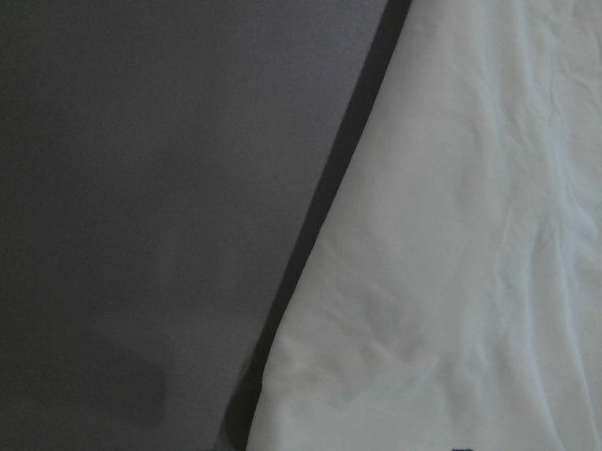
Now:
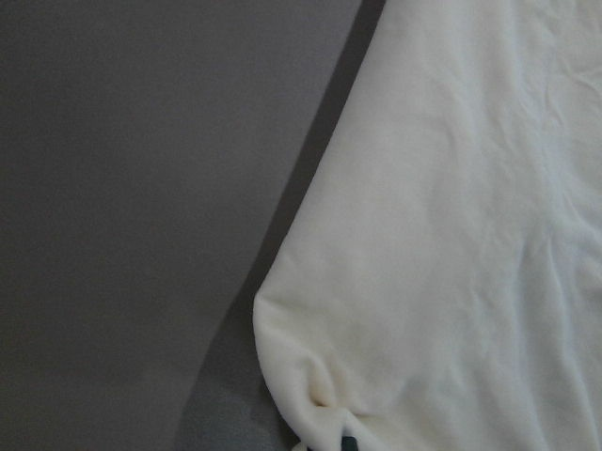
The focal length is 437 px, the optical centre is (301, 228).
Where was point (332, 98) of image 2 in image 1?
[364, 94]
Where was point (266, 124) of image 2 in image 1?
[305, 119]
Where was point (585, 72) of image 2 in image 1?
[581, 73]
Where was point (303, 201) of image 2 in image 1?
[341, 192]
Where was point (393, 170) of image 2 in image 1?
[426, 162]
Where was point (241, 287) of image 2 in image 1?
[283, 276]
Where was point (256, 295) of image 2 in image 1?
[300, 283]
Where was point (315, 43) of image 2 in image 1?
[349, 41]
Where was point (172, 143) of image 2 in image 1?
[220, 136]
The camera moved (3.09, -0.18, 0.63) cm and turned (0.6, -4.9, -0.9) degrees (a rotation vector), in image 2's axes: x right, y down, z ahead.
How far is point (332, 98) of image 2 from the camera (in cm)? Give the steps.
Match in image 1: (364, 94)
Lens distortion: small
With the camera's turn undone = (364, 94) rotated by (-0.6, 4.9, 0.9) degrees = (405, 98)
Shift in x = 405 − 332 = 73 px
Pixels from centre = 405 − 301 = 104 px
Depth = (focal length × move right − pixels from centre × move ahead) ÷ shift = (437 × 3.09 − 104 × 0.63) ÷ 73 = (1350.33 − 65.52) ÷ 73 = 1284.81 ÷ 73 = 17.6 cm
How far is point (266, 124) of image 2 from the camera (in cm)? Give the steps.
Match in image 1: (305, 119)
Lens distortion: small
With the camera's turn undone = (305, 119) rotated by (-0.6, 4.9, 0.9) degrees = (344, 124)
Shift in x = 344 − 266 = 78 px
Pixels from centre = 344 − 301 = 43 px
Depth = (focal length × move right − pixels from centre × move ahead) ÷ shift = (437 × 3.09 − 43 × 0.63) ÷ 78 = (1350.33 − 27.09) ÷ 78 = 1323.24 ÷ 78 = 17.0 cm
